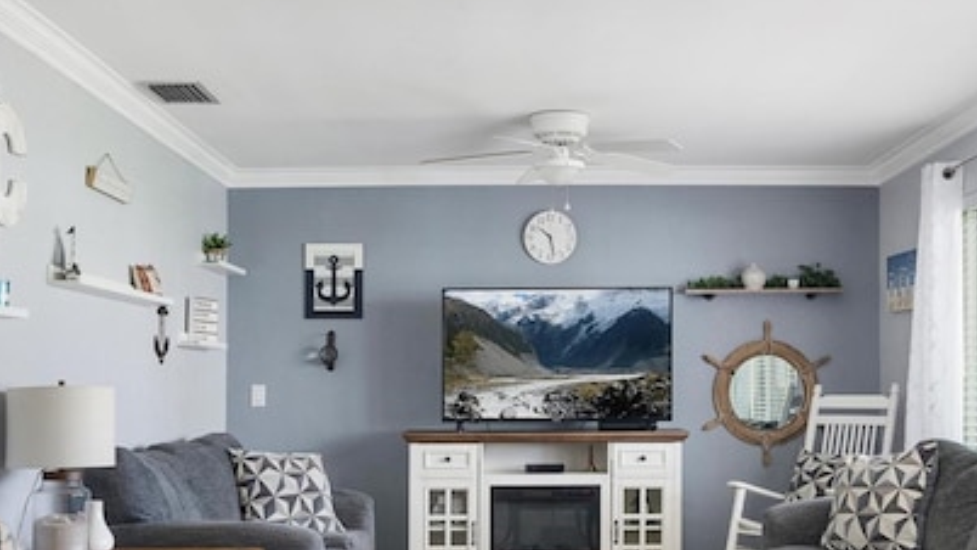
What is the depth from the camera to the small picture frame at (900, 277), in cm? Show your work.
Opposite edges: (900, 251), (900, 313)
Physical span across the view ≈ 34.0 cm
Span in the image = 313 - 251 = 62 px
Focal length ≈ 1010 px
Depth = focal length × physical span / span in the image = 1010 × 34.0 / 62 = 553.9 cm
